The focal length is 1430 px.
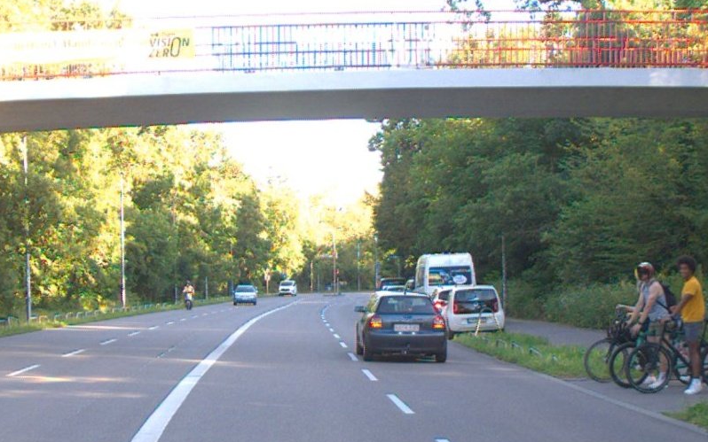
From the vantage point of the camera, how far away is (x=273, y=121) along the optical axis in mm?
34180

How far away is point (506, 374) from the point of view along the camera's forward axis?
2525 cm

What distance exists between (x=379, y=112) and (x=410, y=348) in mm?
7160

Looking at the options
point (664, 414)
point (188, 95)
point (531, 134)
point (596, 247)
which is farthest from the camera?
point (531, 134)

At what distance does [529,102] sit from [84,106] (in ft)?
33.2

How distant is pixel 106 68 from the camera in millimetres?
35167

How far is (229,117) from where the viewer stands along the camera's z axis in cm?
3304

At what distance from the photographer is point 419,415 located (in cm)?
1694

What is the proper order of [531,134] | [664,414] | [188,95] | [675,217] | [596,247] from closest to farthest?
[664,414] < [188,95] < [675,217] < [596,247] < [531,134]

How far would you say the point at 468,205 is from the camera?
52525 mm

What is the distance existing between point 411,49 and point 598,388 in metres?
12.4

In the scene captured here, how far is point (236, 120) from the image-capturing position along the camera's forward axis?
33.8 metres

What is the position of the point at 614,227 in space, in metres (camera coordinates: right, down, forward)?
(7.76, 0.18, 43.27)

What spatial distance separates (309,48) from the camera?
3196cm

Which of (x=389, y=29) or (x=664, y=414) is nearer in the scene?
(x=664, y=414)

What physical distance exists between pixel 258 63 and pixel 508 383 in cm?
1163

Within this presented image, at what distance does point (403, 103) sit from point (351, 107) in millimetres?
1184

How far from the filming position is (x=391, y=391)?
68.9 ft

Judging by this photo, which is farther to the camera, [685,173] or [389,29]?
[685,173]

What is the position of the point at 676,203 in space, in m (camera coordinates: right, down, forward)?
(9.73, -0.51, 43.90)

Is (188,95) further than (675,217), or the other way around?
(675,217)

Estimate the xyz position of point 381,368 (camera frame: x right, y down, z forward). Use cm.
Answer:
(52, 262, 2675)

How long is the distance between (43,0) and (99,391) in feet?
165
